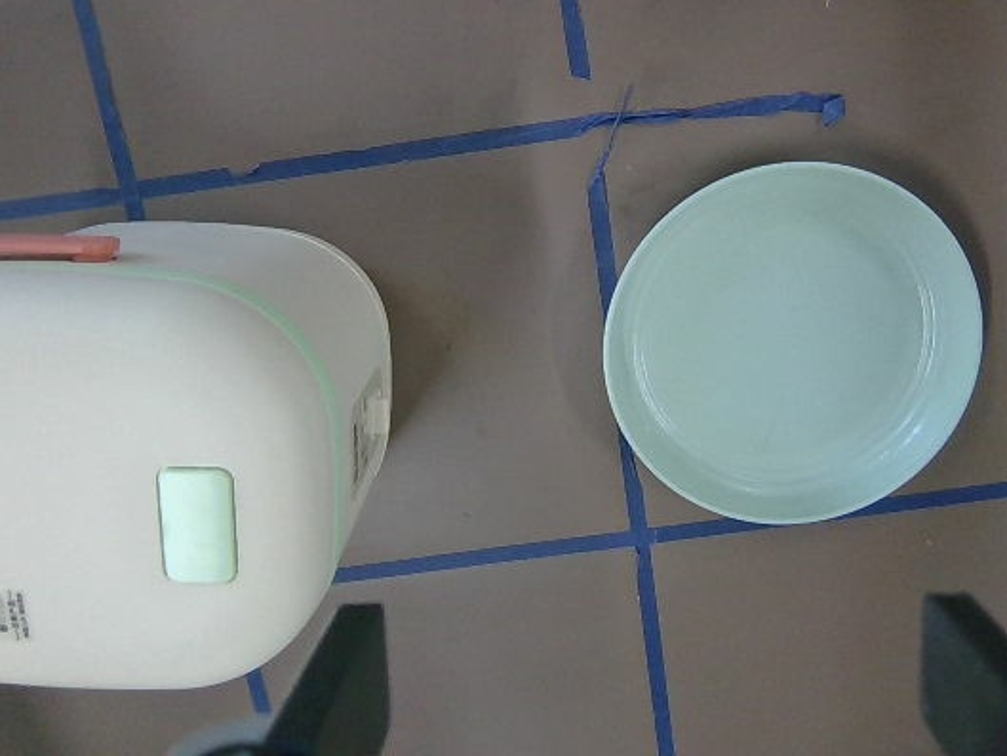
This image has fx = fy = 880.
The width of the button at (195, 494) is 2.6 cm.
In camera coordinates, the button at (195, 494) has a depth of 30.5 cm.
